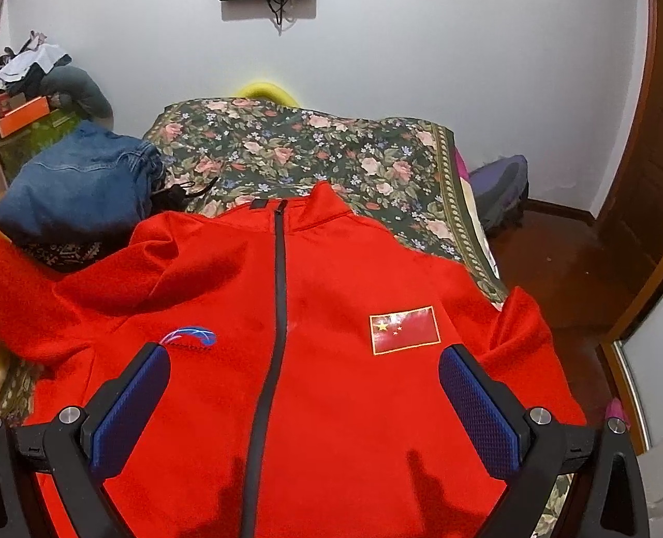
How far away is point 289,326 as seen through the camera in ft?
0.96

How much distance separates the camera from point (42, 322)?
262 millimetres

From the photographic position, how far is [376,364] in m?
0.25

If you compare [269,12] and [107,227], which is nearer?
[107,227]

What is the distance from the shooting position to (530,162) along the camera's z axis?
145.4 centimetres

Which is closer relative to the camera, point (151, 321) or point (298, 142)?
point (151, 321)

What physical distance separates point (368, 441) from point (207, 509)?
0.386ft

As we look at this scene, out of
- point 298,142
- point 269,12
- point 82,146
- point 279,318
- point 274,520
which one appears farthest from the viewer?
point 269,12

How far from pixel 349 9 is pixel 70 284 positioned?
54.19 inches

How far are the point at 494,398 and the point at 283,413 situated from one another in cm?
16.4

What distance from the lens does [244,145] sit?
621 mm

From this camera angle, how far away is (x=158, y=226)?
12.45 inches

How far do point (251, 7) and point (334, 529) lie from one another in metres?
1.55

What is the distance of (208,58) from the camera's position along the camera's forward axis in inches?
44.99

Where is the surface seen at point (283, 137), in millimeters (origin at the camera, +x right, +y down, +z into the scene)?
(-103, -295, 669)

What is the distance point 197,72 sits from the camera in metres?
1.18

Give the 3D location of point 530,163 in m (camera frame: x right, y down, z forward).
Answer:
(1.123, -0.565, 1.458)

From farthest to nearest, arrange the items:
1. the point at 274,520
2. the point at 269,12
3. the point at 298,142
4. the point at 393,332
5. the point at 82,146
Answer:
the point at 269,12 → the point at 298,142 → the point at 82,146 → the point at 393,332 → the point at 274,520

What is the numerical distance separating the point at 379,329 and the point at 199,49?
147.4cm

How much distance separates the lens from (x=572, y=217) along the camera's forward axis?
1649 millimetres

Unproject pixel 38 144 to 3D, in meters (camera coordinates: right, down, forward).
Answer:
(-1.314, -0.563, 0.898)

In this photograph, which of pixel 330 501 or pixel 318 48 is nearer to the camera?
pixel 330 501

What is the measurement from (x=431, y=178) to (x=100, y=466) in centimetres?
70.1
